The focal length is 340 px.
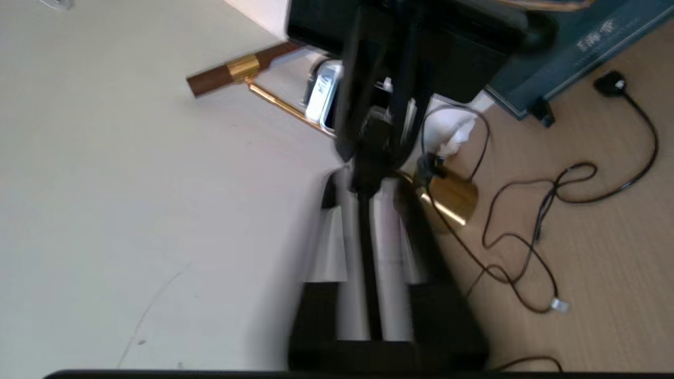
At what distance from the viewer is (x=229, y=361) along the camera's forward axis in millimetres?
398

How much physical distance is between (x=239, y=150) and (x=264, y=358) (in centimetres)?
31.8

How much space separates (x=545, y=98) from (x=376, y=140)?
1.867 feet

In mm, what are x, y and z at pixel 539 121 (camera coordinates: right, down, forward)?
(324, -117, 545)

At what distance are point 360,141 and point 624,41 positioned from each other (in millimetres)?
583

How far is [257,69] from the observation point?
1.837 ft

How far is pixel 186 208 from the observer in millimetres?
471

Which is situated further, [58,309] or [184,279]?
[184,279]

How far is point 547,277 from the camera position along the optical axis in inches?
16.45

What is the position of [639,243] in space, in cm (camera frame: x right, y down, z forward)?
(31.0, 5.0, 34.9)

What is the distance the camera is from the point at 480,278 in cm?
51.1

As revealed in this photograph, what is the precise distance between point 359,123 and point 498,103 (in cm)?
54.8

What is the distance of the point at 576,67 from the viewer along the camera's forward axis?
0.530 meters

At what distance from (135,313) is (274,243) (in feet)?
0.634

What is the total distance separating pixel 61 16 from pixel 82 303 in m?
0.459

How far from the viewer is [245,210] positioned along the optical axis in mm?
513

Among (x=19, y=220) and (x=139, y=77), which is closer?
(x=19, y=220)

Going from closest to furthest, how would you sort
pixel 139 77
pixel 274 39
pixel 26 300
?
pixel 26 300, pixel 139 77, pixel 274 39

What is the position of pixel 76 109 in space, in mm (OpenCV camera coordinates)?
(-358, -117, 470)

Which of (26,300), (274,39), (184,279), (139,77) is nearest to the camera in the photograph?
(26,300)

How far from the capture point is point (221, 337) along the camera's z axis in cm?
40.8

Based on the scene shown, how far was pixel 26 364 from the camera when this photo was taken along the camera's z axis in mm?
319

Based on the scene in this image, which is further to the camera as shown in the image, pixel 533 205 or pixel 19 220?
pixel 533 205
